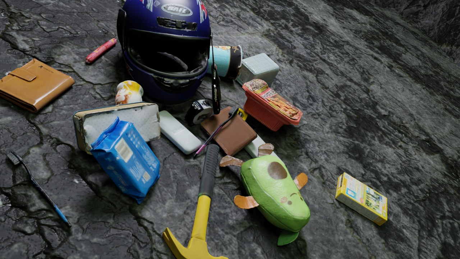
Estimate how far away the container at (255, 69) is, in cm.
108.0
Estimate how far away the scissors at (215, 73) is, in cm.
87.4
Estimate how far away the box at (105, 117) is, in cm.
69.6
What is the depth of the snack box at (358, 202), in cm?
88.8
